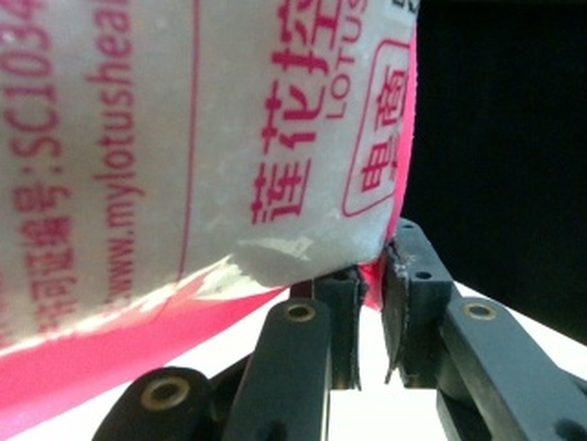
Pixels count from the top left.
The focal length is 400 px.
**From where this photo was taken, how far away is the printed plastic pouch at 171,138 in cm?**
approx. 6 centimetres

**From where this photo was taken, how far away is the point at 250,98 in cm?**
approx. 6 centimetres

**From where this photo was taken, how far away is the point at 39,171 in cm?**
approx. 5 centimetres

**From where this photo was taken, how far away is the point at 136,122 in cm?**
approx. 6 centimetres

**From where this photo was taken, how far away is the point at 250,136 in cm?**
approx. 7 centimetres

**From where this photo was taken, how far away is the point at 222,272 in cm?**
approx. 8 centimetres

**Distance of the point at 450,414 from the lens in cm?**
approx. 7 centimetres

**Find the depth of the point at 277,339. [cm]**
approx. 7 centimetres

